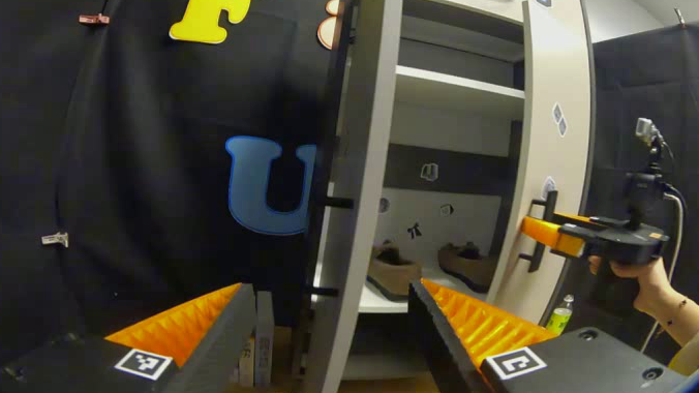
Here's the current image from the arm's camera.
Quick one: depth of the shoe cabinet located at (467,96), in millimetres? Approx. 610mm
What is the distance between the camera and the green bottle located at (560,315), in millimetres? Approx. 795mm
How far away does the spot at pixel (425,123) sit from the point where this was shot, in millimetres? Approx. 796mm
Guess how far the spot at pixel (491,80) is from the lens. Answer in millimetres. Approx. 810mm
